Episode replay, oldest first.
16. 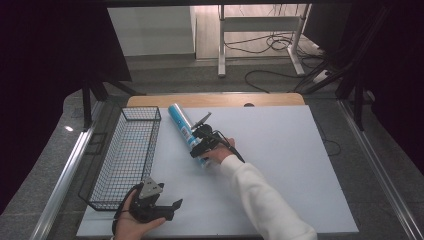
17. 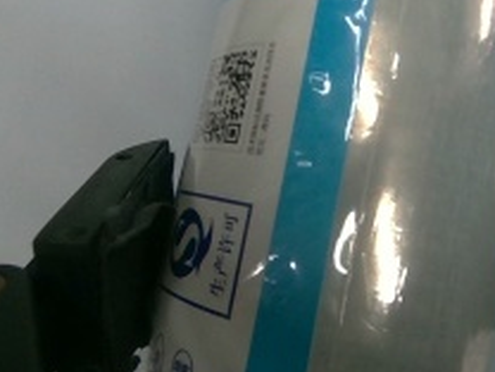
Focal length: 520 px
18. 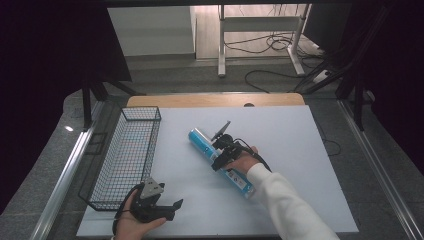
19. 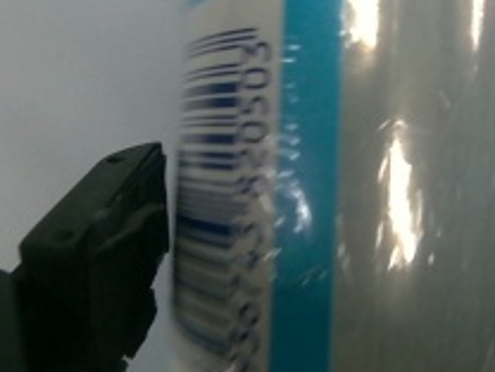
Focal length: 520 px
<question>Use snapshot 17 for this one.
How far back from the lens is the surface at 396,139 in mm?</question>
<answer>67</answer>
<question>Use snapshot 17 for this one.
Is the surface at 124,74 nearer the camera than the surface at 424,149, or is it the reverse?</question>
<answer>surface at 424,149</answer>
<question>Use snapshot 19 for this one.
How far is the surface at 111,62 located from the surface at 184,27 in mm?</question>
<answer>20</answer>
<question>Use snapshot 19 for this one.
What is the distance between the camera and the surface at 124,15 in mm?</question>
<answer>124</answer>
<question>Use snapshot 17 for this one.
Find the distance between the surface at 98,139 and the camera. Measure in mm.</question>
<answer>135</answer>
